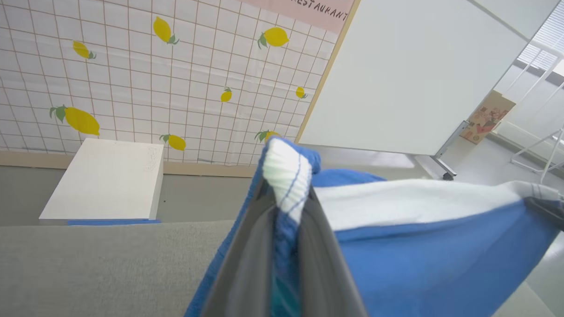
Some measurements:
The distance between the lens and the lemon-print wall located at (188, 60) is 58.2 cm.
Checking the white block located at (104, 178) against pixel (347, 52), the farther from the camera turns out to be pixel (347, 52).
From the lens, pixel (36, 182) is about 63.6 cm away.
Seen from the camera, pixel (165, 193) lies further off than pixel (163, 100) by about 13.4 cm.
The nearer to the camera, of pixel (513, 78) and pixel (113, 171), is pixel (113, 171).
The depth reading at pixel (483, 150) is 236.6 cm.
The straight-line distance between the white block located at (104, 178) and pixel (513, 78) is 402.1 cm.
